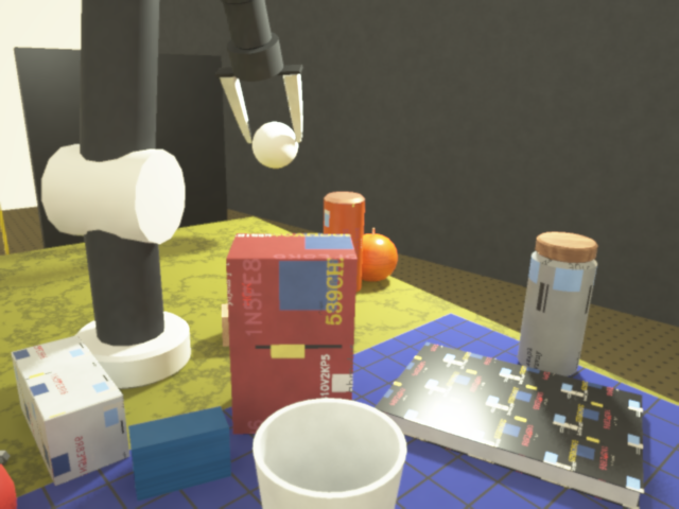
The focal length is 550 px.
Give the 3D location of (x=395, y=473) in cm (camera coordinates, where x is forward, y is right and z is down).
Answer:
(26.4, 2.7, 10.5)

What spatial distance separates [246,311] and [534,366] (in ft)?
1.005

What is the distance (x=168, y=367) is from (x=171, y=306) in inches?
6.99

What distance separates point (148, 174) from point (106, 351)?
17.3cm

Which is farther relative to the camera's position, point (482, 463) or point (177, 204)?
point (177, 204)

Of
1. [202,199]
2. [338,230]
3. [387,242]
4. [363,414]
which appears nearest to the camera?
[363,414]

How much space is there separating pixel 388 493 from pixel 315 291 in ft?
0.607

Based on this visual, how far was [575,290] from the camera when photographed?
1.707 ft

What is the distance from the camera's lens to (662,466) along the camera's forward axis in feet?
1.432

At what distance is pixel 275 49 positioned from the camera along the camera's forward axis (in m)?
0.779

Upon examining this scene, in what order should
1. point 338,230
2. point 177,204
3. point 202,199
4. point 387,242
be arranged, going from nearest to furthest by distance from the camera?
point 177,204
point 338,230
point 387,242
point 202,199

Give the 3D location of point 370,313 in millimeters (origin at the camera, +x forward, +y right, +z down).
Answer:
(696, 40, 74)

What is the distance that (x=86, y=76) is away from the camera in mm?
472

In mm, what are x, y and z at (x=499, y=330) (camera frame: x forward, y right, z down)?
(660, 191, 91)

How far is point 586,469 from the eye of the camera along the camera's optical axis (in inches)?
15.99

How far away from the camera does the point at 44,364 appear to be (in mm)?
451

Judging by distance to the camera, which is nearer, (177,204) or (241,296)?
(241,296)

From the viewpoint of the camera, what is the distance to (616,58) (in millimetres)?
2442

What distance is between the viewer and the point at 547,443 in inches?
17.05

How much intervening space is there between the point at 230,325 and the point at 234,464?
10.8cm

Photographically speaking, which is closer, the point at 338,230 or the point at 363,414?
the point at 363,414

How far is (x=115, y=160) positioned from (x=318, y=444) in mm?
306

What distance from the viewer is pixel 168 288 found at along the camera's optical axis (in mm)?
755
